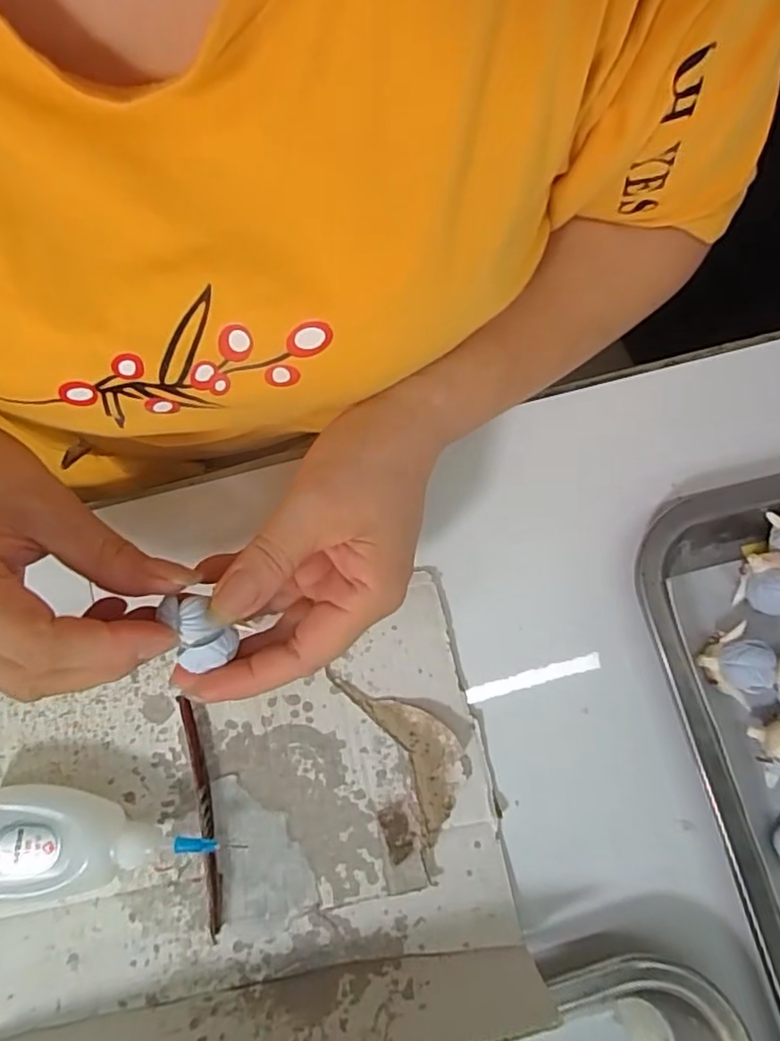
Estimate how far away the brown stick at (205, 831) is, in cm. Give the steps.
Endpoints: (186, 697), (218, 934)
Physical span ≈ 10.7 cm
Span in pixels = √((218 - 186)² + (934 - 697)²) = 239 px
Focal length ≈ 600 px
Depth = focal length × physical span / span in pixels = 600 × 10.7 / 239 = 26.9 cm
